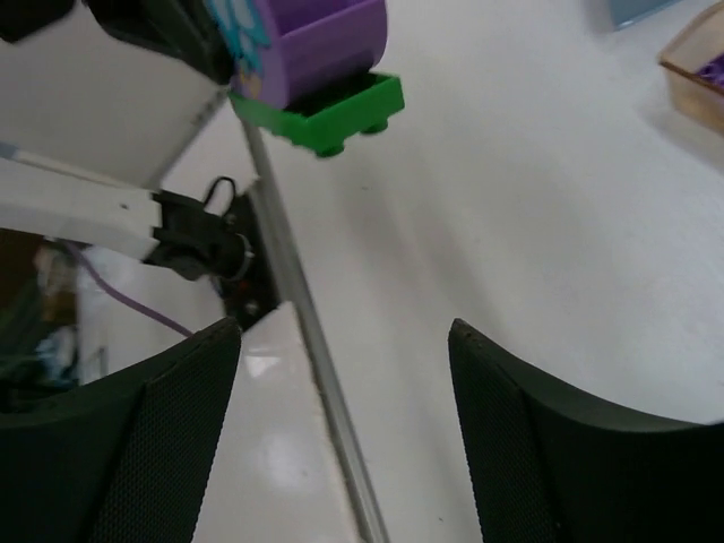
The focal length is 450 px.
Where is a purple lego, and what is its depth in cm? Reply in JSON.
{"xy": [292, 48], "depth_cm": 10.2}
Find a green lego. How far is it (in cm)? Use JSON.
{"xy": [358, 104], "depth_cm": 11.6}
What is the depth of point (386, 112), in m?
0.122
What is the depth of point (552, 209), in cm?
37.0
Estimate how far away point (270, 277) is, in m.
0.575
